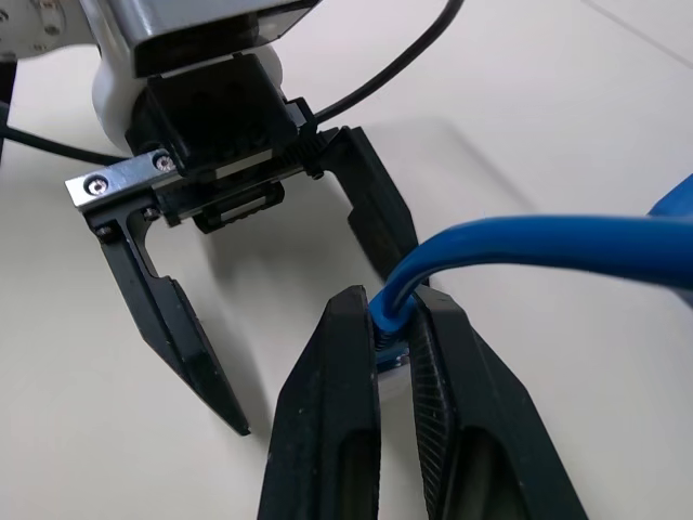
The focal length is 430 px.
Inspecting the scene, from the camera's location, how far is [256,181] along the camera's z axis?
141 millimetres

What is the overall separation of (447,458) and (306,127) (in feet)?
0.390

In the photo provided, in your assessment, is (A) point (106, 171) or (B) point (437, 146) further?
(B) point (437, 146)

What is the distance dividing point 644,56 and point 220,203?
11.11 inches

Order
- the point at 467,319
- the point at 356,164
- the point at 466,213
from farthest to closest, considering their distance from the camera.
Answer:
1. the point at 466,213
2. the point at 356,164
3. the point at 467,319

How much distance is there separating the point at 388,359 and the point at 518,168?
0.159m

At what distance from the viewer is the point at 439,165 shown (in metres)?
0.221

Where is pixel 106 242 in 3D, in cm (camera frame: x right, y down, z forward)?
(-7.0, -0.6, 12.6)

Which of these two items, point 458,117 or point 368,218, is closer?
point 368,218

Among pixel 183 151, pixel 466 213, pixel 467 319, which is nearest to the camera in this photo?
pixel 467 319

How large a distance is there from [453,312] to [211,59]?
92 mm

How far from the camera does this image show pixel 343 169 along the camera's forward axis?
158 millimetres

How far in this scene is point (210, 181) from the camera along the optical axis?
134 millimetres

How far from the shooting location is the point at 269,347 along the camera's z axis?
17.2 cm

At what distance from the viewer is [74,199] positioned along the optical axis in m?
0.123

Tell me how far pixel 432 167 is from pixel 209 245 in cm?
11.8

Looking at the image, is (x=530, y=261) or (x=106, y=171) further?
(x=106, y=171)

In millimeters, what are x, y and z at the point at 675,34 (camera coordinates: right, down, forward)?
(217, -149, 276)

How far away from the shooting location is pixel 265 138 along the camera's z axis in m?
0.125

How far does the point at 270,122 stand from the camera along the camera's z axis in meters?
0.126

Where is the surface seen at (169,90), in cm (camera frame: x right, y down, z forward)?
(-4.8, -4.8, 11.8)

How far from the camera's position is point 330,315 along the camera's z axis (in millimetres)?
77

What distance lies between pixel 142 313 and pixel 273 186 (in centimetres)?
6.0
